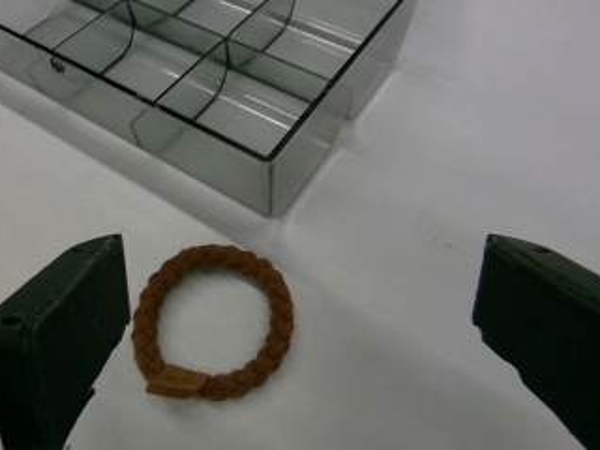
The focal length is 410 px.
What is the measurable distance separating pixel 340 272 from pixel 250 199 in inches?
1.65

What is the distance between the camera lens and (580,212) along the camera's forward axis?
170mm

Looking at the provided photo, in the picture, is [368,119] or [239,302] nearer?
[239,302]

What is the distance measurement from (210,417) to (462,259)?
0.104m

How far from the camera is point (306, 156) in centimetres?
14.6

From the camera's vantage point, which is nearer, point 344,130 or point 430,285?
point 430,285

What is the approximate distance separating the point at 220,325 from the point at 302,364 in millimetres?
30

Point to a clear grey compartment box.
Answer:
(195, 89)

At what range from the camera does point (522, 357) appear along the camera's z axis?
0.084m

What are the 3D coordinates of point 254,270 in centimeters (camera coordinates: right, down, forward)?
(-1.6, 1.6, 14.1)

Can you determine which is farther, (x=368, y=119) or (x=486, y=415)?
(x=368, y=119)

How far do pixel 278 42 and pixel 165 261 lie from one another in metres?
0.129

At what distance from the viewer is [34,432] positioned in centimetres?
5.8

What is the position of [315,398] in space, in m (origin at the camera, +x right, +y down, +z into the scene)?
(0.005, 0.054, 0.128)

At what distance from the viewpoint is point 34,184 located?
0.161 metres

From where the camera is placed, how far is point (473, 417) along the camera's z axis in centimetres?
12.9

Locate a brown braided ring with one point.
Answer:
[214, 321]

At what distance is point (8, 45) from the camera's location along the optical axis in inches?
5.92

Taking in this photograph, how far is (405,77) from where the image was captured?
20.5cm
